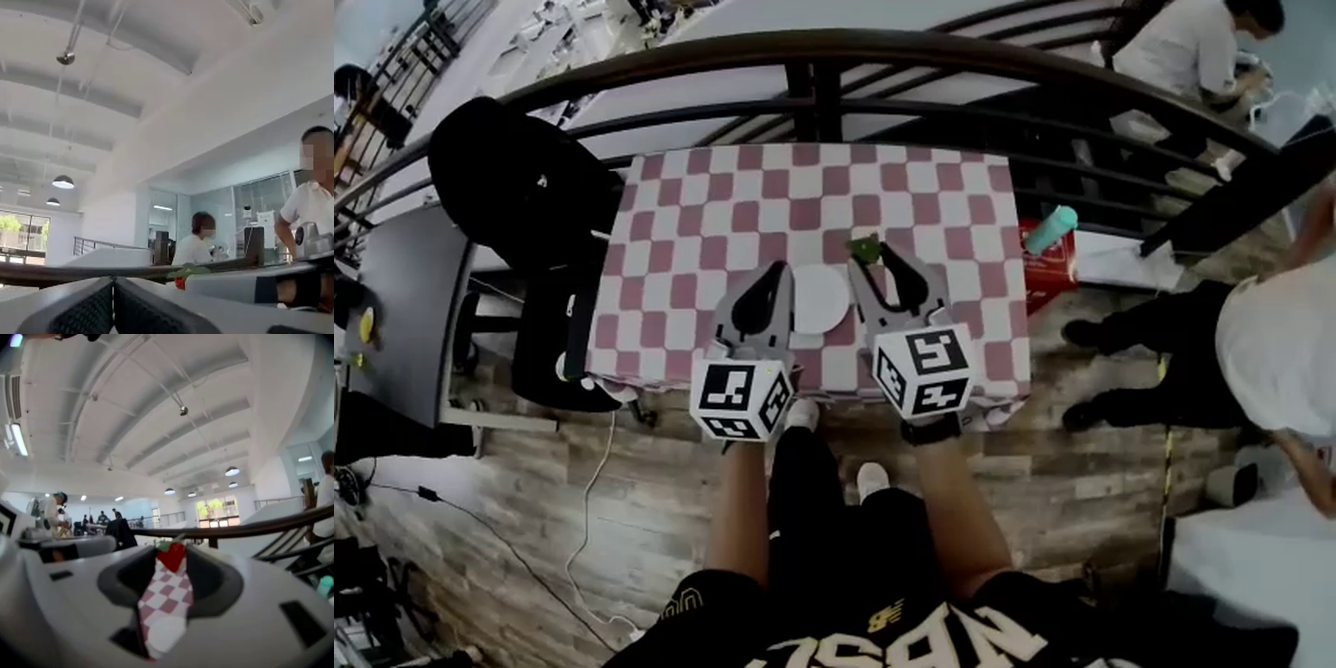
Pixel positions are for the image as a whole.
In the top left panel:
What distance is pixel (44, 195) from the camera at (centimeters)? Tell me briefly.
The distance between the lens and pixel (44, 195) is 532.9 centimeters.
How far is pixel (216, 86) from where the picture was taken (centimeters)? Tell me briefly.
The range from the camera to pixel (216, 86) is 222.6 centimeters.
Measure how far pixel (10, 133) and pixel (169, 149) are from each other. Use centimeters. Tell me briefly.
The distance separating pixel (10, 133) and pixel (169, 149) is roughly 411.9 centimeters.
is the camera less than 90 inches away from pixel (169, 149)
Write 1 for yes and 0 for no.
0
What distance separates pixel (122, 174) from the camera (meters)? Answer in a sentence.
Relative to the camera, pixel (122, 174) sits at a depth of 3.879 meters.
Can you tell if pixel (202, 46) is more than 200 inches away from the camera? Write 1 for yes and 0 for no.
0
